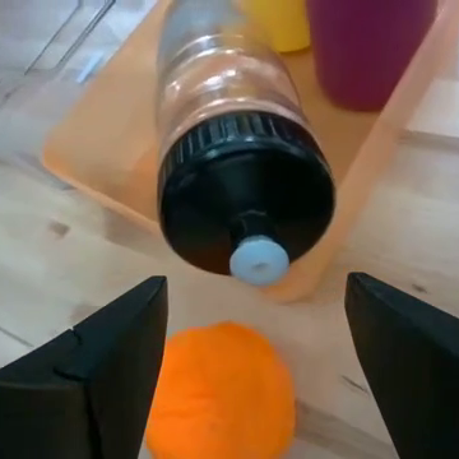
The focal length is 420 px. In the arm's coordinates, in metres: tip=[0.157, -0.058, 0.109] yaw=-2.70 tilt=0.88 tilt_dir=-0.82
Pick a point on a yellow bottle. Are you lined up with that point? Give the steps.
Yellow bottle: pixel (292, 37)
Spot straight below the gripper: (331, 367)
Offset right in the image: about 0.002 m
Offset up in the image: about 0.219 m
Image right, in the arm's axes = (cos(yaw), sin(yaw)) = (cos(-2.70), sin(-2.70)) = (-0.904, -0.427)
Image up, in the arm's axes = (-sin(yaw), cos(yaw)) = (0.427, -0.904)
Move = offset right * image right + offset up * image up = 0.002 * (-0.904, -0.427) + 0.219 * (0.427, -0.904) = (0.092, -0.199) m
Goal = tip + move = (0.157, -0.058) + (0.092, -0.199) = (0.249, -0.257) m
Length of the move = sqrt(0.092^2 + (-0.199)^2) = 0.219 m
Lined up (within 0.02 m)? 0.219 >= 0.02, so no
